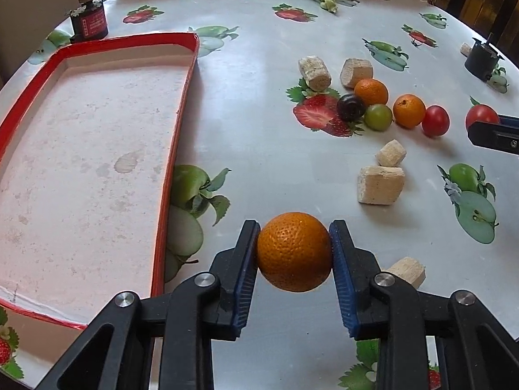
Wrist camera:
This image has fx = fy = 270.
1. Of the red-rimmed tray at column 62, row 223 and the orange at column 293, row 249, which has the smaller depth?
the orange
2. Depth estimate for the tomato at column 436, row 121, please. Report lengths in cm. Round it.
roughly 25 centimeters
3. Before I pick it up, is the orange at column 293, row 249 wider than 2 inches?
no
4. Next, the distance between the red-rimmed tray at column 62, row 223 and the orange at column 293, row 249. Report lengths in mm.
roughly 176 millimeters
